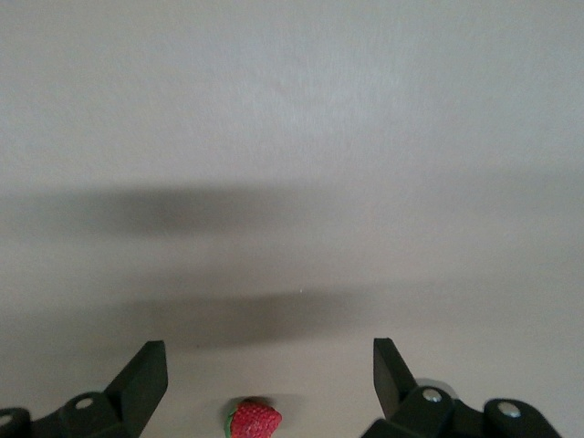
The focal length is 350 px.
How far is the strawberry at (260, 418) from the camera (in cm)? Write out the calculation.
Physical span ≈ 3.5 cm
Endpoints: (228, 418), (281, 418)
Apparent span = 281 − 228 = 53 px
Depth = focal length × physical span ÷ apparent span = 350 × 3.5 ÷ 53 = 23.1 cm
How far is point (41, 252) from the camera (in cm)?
21.3
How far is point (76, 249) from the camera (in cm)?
21.4
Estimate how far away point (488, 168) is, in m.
0.231
